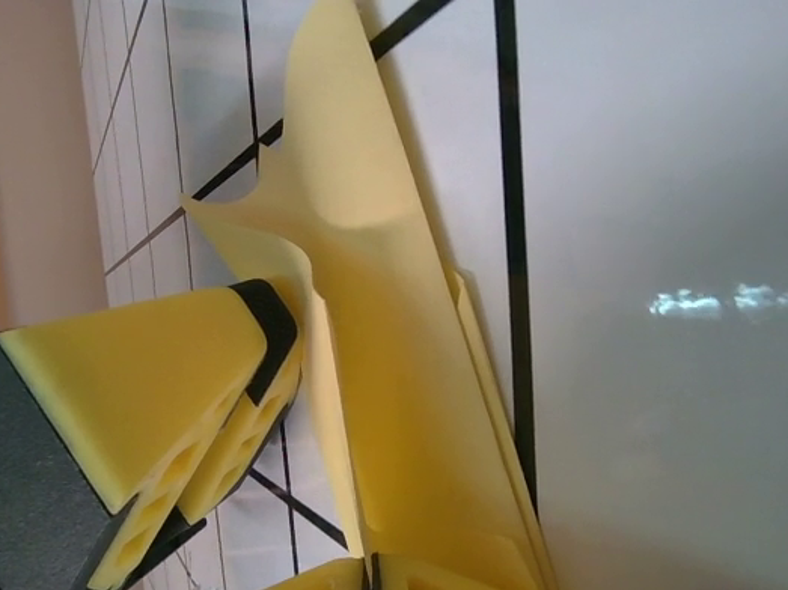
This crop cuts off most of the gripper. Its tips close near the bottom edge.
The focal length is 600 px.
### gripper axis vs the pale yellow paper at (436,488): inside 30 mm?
Yes.

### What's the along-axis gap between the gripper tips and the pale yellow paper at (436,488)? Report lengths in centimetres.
1.3 cm.

